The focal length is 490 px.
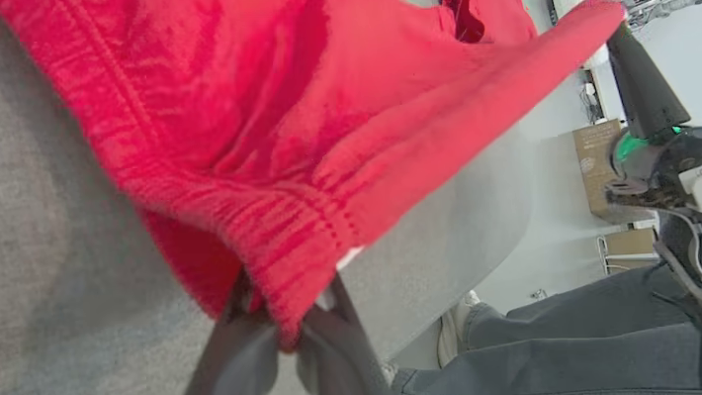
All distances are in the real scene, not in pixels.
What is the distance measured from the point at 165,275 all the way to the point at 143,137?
0.049 m

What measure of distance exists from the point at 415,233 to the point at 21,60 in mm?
248

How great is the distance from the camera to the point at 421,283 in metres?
0.327

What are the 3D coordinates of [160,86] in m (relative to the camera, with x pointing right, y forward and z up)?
(-0.058, 0.143, 0.035)

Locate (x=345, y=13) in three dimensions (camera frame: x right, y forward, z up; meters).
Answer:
(-0.003, 0.234, 0.087)

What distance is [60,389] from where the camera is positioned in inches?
4.86

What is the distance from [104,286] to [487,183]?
1.267 ft

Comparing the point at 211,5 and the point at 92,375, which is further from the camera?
the point at 211,5

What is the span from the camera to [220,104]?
0.534 ft

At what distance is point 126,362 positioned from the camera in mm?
142

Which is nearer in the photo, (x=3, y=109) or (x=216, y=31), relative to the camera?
(x=3, y=109)

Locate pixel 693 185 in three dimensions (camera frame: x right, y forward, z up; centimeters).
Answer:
(17.9, 27.9, 0.6)

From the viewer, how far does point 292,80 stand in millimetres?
191

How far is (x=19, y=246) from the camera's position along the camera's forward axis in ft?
0.388

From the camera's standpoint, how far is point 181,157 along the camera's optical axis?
0.146m

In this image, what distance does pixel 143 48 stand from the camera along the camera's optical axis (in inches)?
5.48

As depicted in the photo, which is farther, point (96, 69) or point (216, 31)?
point (216, 31)

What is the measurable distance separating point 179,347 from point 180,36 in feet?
0.345

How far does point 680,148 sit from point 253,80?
255 mm

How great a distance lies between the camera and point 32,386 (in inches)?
4.59

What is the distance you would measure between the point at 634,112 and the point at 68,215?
0.324 m
